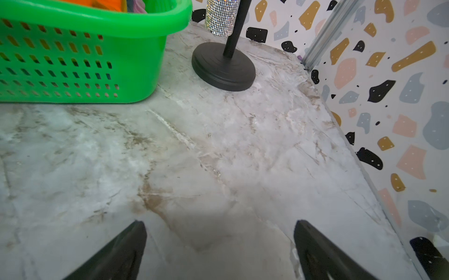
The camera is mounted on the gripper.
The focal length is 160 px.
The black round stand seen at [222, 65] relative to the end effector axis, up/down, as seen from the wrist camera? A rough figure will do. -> Up 3 inches
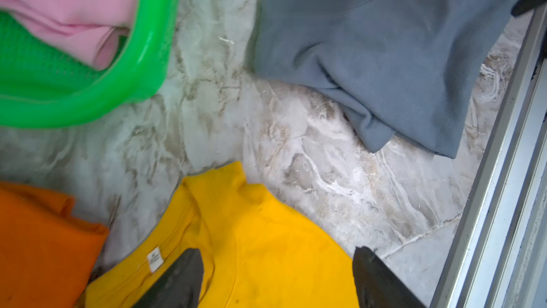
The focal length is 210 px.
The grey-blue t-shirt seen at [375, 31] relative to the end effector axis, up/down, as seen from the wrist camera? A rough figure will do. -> Up 3 inches
